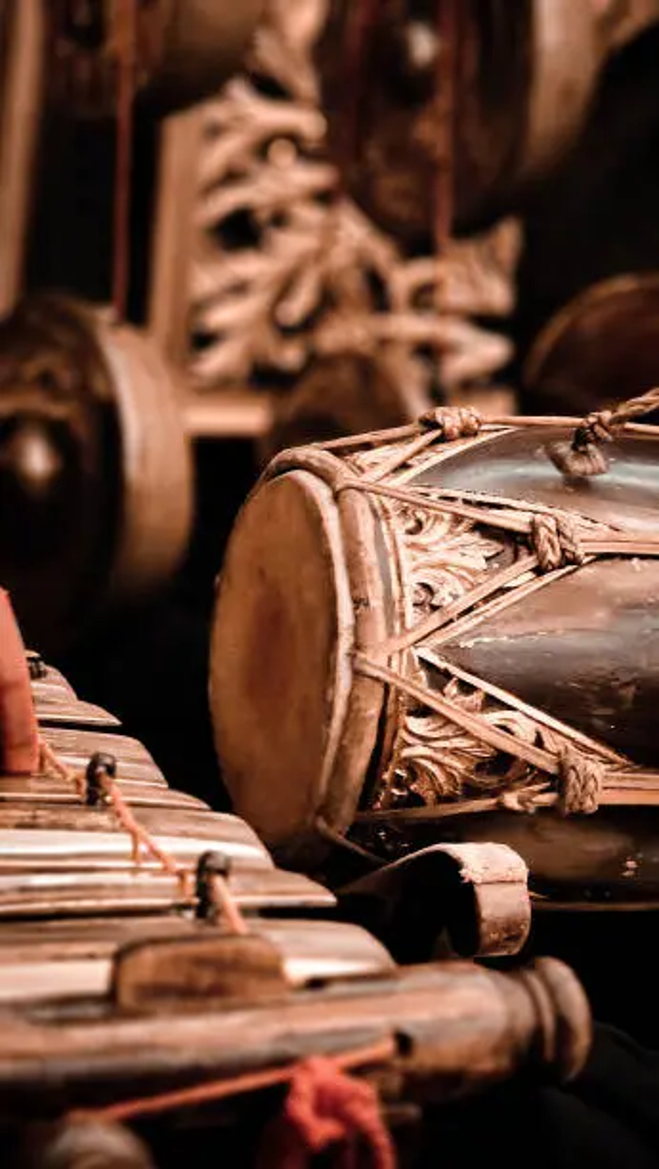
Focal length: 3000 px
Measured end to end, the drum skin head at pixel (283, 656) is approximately 0.22 m.
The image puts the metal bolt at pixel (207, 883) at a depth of 1.48 m.
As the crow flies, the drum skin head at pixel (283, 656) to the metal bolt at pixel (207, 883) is 0.31 m.
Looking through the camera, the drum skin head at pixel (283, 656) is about 1.77 m away.
